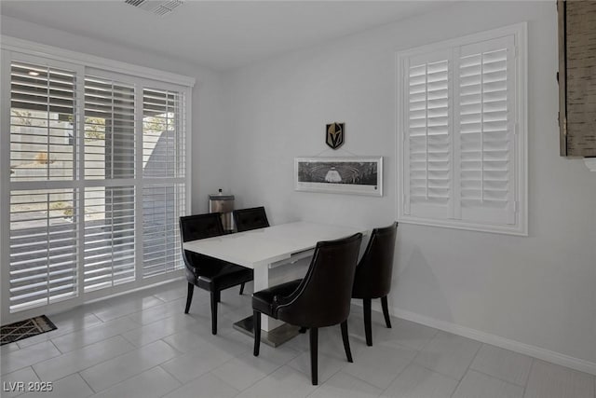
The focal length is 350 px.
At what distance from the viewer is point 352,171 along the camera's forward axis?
3.52 metres

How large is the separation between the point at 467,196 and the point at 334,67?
187 cm

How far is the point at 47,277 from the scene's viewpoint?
10.9ft

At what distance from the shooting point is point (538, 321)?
2584mm

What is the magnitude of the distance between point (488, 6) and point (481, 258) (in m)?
1.98

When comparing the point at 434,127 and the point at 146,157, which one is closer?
the point at 434,127

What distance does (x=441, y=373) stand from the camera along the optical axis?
94.1 inches

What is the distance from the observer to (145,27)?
3340 mm

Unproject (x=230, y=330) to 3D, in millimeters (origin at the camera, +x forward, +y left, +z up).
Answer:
(3031, 588, -1143)

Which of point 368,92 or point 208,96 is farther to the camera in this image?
point 208,96

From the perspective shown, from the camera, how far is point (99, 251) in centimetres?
369

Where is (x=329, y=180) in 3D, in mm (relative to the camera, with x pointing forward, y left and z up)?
(3719, -333, 199)

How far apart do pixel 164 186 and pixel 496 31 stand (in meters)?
3.69

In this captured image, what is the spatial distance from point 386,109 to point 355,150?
50 cm

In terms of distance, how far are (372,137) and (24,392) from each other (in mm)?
3268

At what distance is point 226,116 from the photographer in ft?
16.1

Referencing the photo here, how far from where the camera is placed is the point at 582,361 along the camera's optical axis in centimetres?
242

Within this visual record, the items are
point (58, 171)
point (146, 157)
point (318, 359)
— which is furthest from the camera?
point (146, 157)

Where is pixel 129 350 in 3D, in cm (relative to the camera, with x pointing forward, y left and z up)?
(267, 129, -117)

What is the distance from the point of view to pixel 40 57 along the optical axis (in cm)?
322

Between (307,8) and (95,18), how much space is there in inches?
75.4

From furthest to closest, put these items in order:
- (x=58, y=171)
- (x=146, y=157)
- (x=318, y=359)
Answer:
(x=146, y=157)
(x=58, y=171)
(x=318, y=359)
